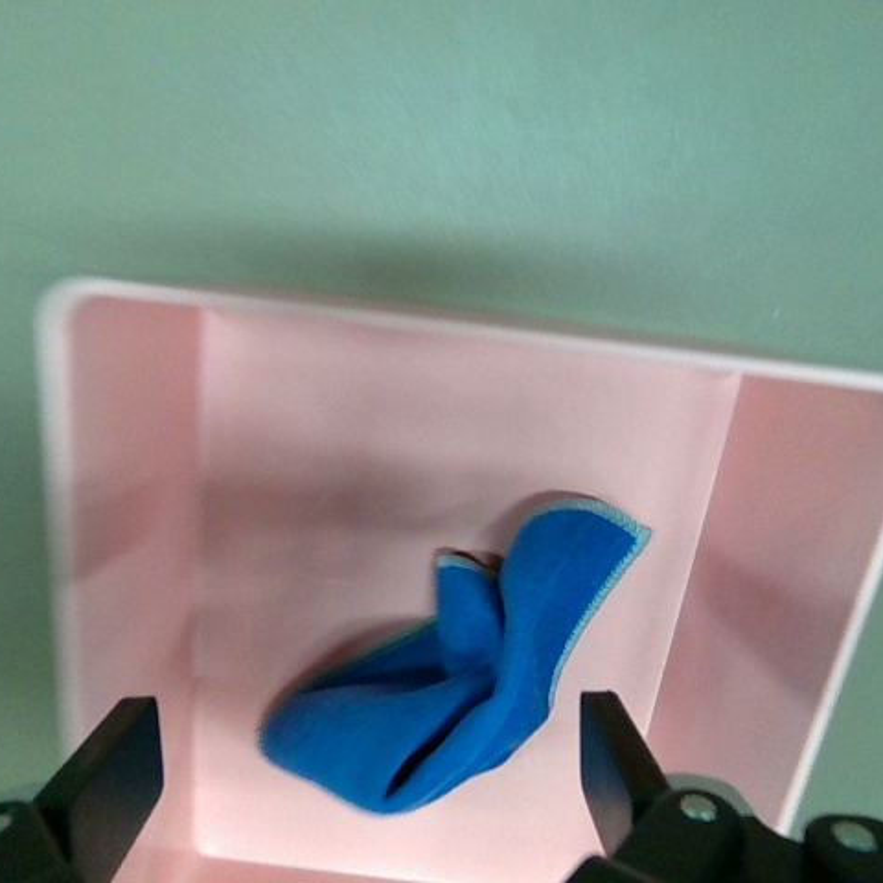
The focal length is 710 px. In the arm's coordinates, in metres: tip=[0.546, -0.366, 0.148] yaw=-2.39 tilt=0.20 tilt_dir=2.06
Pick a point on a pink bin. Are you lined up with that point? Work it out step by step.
Pink bin: at (265, 460)
Where the gripper would land: (409, 472)
Offset right in the image ≈ -0.063 m
Offset up in the image ≈ 0.006 m
Image right, in the arm's axes = (cos(yaw), sin(yaw)) = (cos(-2.39), sin(-2.39)) = (-0.731, -0.683)
Image up, in the arm's axes = (-sin(yaw), cos(yaw)) = (0.683, -0.731)
Move = offset right × image right + offset up × image up = -0.063 × (-0.731, -0.683) + 0.006 × (0.683, -0.731) = (0.050, 0.039) m
Goal = tip + move = (0.546, -0.366) + (0.050, 0.039) = (0.596, -0.327) m
Length of the move = √(0.050² + 0.039²) = 0.063 m
Lined up (within 0.02 m)? 0.063 ≥ 0.02, so no
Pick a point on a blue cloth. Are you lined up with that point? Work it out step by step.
Blue cloth: at (435, 707)
Where the gripper would land: (409, 472)
Offset right in the image ≈ 0.012 m
Offset up in the image ≈ -0.070 m
Image right, in the arm's axes = (cos(yaw), sin(yaw)) = (cos(-2.39), sin(-2.39)) = (-0.731, -0.683)
Image up, in the arm's axes = (-sin(yaw), cos(yaw)) = (0.683, -0.731)
Move = offset right × image right + offset up × image up = 0.012 × (-0.731, -0.683) + (-0.070) × (0.683, -0.731) = (-0.057, 0.043) m
Goal = tip + move = (0.546, -0.366) + (-0.057, 0.043) = (0.489, -0.323) m
Length of the move = √((-0.057)² + 0.043²) = 0.071 m
Lined up (within 0.02 m)? 0.071 ≥ 0.02, so no
